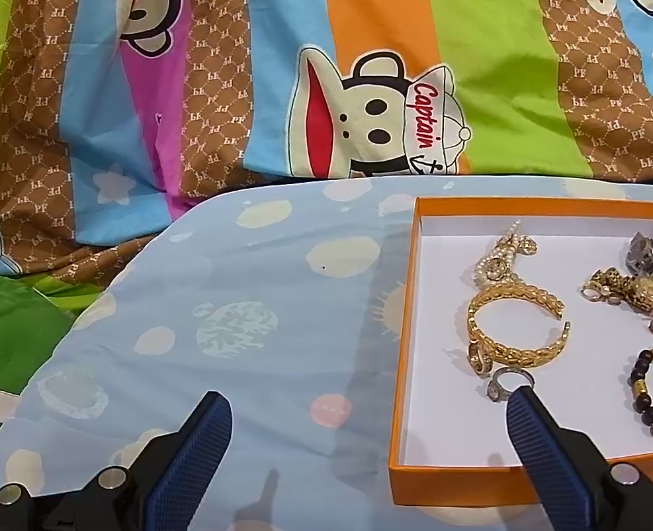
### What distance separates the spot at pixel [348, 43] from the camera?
43.7 centimetres

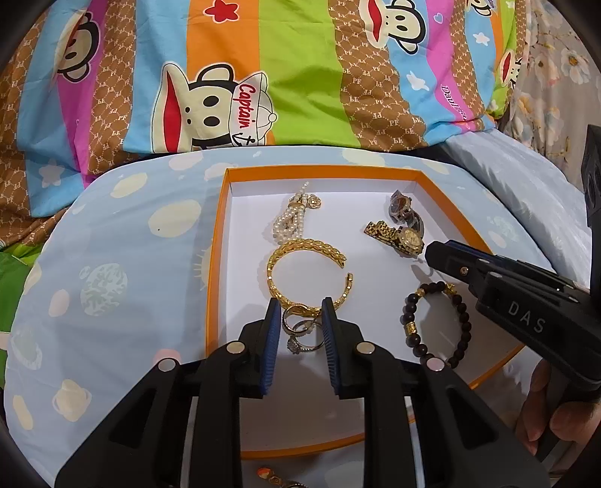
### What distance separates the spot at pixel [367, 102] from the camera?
37.2 centimetres

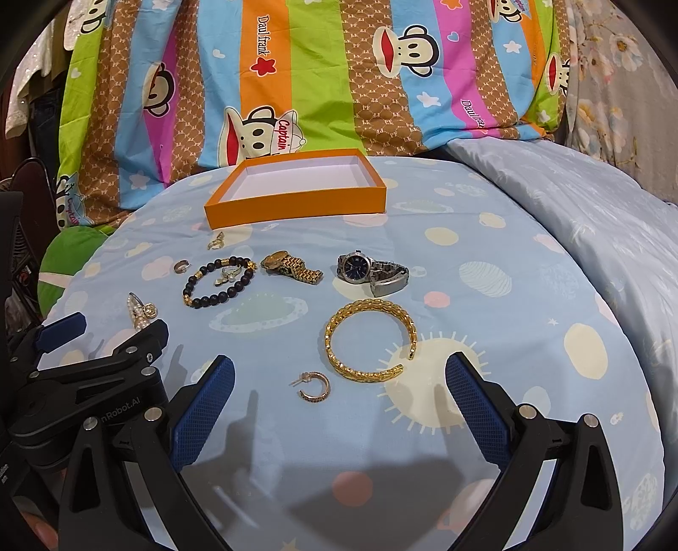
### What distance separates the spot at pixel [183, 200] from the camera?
37.9 centimetres

